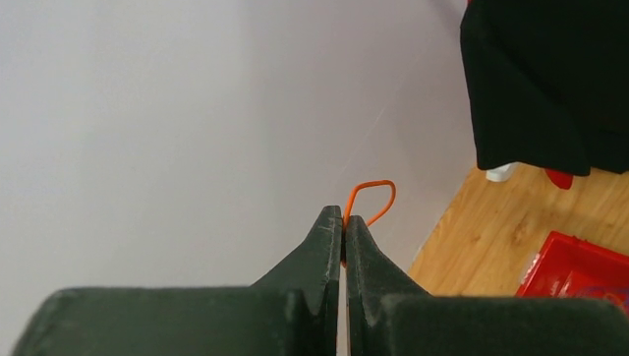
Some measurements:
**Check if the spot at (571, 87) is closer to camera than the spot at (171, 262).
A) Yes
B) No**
A

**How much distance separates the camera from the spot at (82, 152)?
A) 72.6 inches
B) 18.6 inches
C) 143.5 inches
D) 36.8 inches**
B

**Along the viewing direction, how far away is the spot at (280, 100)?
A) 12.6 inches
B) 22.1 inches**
B

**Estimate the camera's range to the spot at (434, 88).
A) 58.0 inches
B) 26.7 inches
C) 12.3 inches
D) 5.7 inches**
B

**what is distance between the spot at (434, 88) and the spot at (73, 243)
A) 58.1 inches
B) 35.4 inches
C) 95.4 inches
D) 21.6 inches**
D

